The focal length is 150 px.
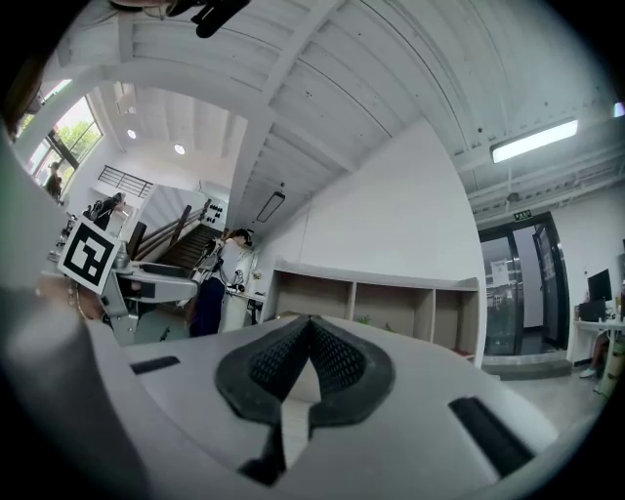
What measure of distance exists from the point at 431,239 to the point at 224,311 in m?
2.100

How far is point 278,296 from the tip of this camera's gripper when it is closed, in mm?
568

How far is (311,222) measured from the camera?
2.202 m

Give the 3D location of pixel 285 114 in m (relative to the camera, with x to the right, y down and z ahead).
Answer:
(-0.283, -1.325, 1.189)

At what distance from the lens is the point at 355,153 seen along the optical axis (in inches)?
62.92

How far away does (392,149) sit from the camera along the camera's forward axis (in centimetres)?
122.8

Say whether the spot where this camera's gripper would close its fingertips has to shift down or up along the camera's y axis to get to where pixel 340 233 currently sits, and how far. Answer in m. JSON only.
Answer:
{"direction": "up", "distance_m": 0.174}

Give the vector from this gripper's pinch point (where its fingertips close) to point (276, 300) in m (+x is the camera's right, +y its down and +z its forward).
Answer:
(-0.152, 0.184, 0.498)

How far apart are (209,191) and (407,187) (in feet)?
18.513

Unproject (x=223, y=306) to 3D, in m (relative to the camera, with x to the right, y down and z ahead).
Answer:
(-1.073, 0.720, 1.518)

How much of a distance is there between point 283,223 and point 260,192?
3.099ft

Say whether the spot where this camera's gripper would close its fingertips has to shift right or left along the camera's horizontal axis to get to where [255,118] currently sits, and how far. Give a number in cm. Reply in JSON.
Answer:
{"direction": "left", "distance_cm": 57.3}

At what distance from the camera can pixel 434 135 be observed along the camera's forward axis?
84.2 centimetres

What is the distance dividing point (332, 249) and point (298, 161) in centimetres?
133.1

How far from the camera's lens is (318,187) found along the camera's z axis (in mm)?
2306

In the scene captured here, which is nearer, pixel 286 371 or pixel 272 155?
pixel 286 371

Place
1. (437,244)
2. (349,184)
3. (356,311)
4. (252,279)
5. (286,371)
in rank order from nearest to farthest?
1. (286,371)
2. (356,311)
3. (437,244)
4. (349,184)
5. (252,279)

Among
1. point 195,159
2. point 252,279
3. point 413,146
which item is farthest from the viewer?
point 195,159

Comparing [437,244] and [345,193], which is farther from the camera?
[345,193]

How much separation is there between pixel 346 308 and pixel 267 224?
362.3 cm

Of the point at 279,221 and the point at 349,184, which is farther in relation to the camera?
the point at 279,221

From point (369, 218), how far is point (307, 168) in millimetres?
1295

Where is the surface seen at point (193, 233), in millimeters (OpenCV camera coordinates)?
(-3979, -387, 4109)

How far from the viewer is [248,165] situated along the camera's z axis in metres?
1.788

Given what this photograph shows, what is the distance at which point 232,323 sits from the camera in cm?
159.9

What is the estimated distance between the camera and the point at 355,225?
135.8 cm

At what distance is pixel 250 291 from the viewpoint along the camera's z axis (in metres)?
1.926
